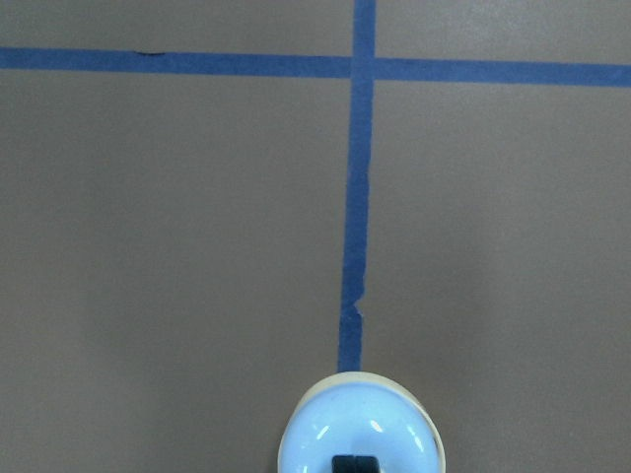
<question>Let me know the depth of pixel [614, 50]. [centimetres]</question>
<answer>19.5 centimeters.</answer>
<question>Let me know the depth of pixel [363, 322]. [centimetres]</question>
<answer>19.5 centimeters.</answer>
<question>Let me know the depth of pixel [208, 325]. [centimetres]</question>
<answer>19.8 centimeters.</answer>
<question>Let me know the depth of pixel [585, 303]. [centimetres]</question>
<answer>19.1 centimeters.</answer>
<question>Let me know the depth of pixel [72, 39]. [centimetres]</question>
<answer>20.8 centimeters.</answer>
